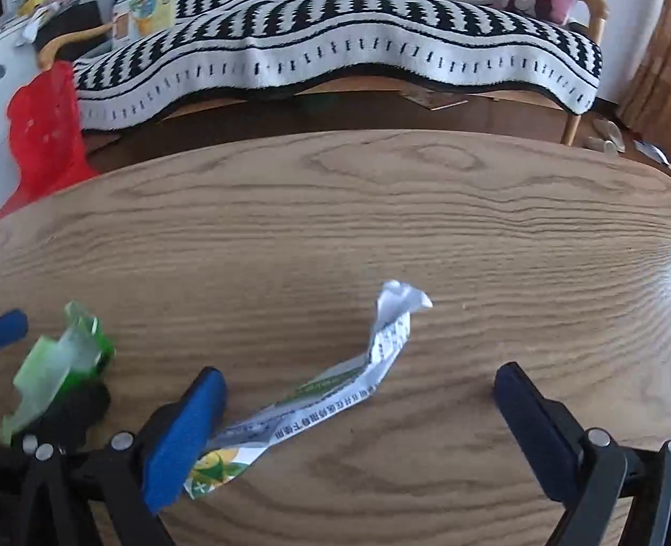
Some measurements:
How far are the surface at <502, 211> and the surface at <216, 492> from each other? 18.8 centimetres
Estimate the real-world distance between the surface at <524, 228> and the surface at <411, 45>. 60.1 centimetres
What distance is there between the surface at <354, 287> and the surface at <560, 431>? 9.6 centimetres
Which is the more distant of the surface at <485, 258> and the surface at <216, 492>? the surface at <485, 258>
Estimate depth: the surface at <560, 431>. 6.2 centimetres
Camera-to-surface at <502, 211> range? 16.1 centimetres
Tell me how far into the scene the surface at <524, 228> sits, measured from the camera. 15.2 centimetres
